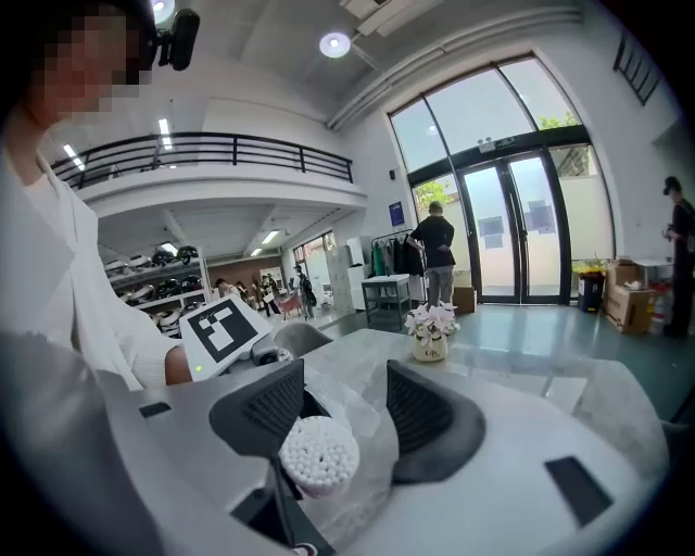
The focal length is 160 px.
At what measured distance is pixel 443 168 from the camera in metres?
2.37

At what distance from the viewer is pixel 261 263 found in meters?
4.86

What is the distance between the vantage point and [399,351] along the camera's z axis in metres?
0.61

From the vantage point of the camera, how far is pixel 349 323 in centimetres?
334.7

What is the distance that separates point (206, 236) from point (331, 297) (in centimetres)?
389.4

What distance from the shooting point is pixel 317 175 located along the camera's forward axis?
269.1cm

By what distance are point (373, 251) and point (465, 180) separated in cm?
218.2

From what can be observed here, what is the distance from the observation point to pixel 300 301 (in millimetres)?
4485

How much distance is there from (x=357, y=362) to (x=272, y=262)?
16.981 ft

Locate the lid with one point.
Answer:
(367, 418)

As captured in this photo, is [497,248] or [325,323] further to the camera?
[325,323]

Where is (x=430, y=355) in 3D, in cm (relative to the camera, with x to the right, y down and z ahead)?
(28.2, 24.7, 49.0)

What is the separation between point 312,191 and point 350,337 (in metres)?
2.72

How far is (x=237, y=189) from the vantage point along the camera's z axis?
188.6 cm

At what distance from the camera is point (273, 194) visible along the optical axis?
2230 mm

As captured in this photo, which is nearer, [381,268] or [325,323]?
[381,268]

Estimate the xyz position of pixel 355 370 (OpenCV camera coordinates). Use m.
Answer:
(0.032, 0.315, 0.542)

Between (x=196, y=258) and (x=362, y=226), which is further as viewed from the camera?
(x=362, y=226)
